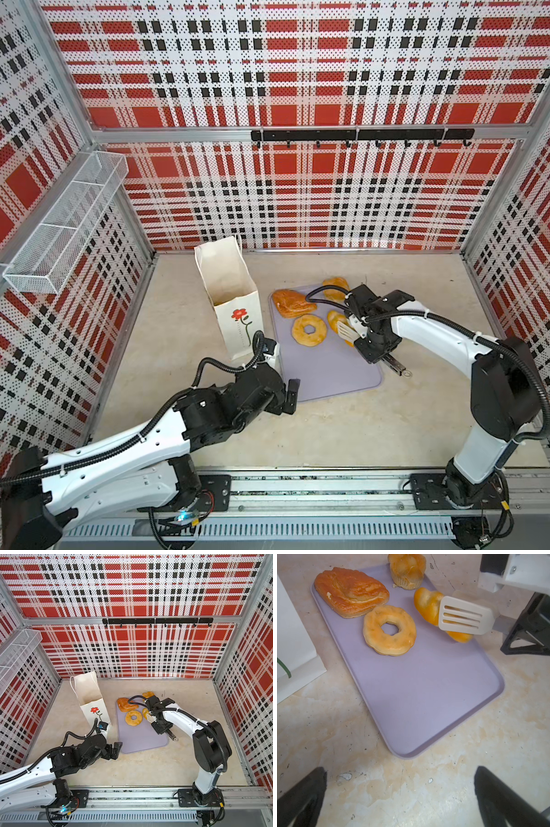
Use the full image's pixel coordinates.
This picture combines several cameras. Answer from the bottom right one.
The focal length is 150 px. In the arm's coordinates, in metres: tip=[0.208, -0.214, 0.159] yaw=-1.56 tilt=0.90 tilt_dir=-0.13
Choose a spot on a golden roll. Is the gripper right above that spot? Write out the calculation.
Golden roll: pixel (429, 603)
Where the gripper would land: (381, 768)
Gap right in the picture ≈ 0.069 m
Gap up in the picture ≈ 0.248 m
Picture right, in the arm's axes = (cos(yaw), sin(yaw)) = (cos(-1.56), sin(-1.56)) = (0.011, -1.000)
Picture up, in the arm's axes = (-sin(yaw), cos(yaw)) = (1.000, 0.011)
Move = gap right · picture right + gap up · picture up = 0.069 · (0.011, -1.000) + 0.248 · (1.000, 0.011) = (0.249, -0.066) m
Goal = tip + move = (0.208, -0.214) + (0.249, -0.066) = (0.457, -0.280) m
Distance to move = √(0.249² + (-0.066)²) = 0.258 m
Lined up (within 0.02 m)? 0.258 ≥ 0.02, so no
